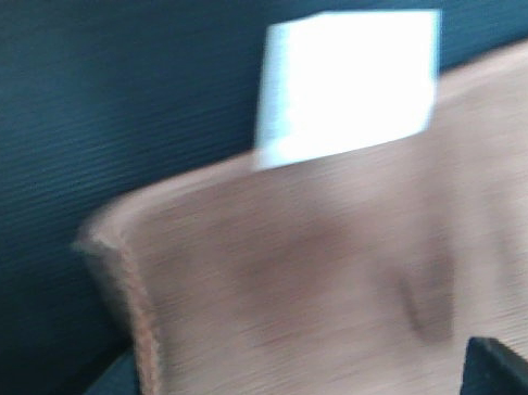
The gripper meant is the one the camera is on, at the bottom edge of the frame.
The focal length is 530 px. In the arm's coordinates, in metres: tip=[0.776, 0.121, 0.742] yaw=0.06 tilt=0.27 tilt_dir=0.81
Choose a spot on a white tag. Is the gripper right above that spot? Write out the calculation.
White tag: pixel (349, 78)
Spot straight below the gripper: (296, 359)
Offset right in the picture ≈ 0.012 m
Offset up in the picture ≈ 0.066 m
Picture right, in the arm's axes = (cos(yaw), sin(yaw)) = (cos(0.06), sin(0.06)) = (0.998, 0.060)
Picture up, in the arm's axes = (-sin(yaw), cos(yaw)) = (-0.060, 0.998)
Move = offset right × picture right + offset up × picture up = 0.012 × (0.998, 0.060) + 0.066 × (-0.060, 0.998) = (0.008, 0.067) m
Target = tip + move = (0.776, 0.121) + (0.008, 0.067) = (0.784, 0.188) m
Distance to move = √(0.008² + 0.067²) = 0.067 m
Lined up (within 0.02 m)? 0.067 ≥ 0.02, so no
